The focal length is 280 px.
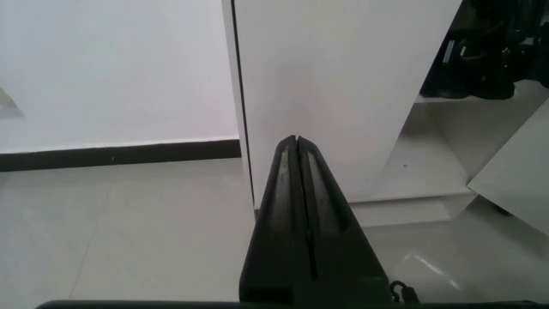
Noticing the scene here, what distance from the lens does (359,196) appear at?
0.50 m

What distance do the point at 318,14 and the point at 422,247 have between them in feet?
1.77

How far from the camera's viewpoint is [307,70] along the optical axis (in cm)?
29.6

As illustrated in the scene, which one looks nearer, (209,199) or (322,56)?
(322,56)

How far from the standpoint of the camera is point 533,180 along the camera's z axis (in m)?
0.42

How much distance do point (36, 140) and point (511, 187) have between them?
0.95m

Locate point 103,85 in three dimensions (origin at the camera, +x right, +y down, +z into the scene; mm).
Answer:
(-336, -143, 550)

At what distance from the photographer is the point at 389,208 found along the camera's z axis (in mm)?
616

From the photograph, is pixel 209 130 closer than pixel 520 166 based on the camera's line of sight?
No

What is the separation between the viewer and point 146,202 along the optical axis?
641 mm

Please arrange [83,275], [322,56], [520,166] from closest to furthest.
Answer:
1. [322,56]
2. [520,166]
3. [83,275]

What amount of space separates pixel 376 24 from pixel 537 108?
30.6cm

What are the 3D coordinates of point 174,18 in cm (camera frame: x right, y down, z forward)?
(-16.7, -23.6, 47.1)

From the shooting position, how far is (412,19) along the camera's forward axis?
26.5 centimetres

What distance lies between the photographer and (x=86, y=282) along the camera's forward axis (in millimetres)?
537

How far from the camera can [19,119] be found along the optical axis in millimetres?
592

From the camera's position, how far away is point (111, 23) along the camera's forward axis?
471 millimetres

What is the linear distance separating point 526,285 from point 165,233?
0.74 metres

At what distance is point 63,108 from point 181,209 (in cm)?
32.5

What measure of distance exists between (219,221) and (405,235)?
407 millimetres

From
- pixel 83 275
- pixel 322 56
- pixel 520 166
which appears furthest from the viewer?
pixel 83 275

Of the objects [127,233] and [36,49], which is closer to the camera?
[36,49]

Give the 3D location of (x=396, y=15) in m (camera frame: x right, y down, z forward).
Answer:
(0.117, -0.134, 0.261)
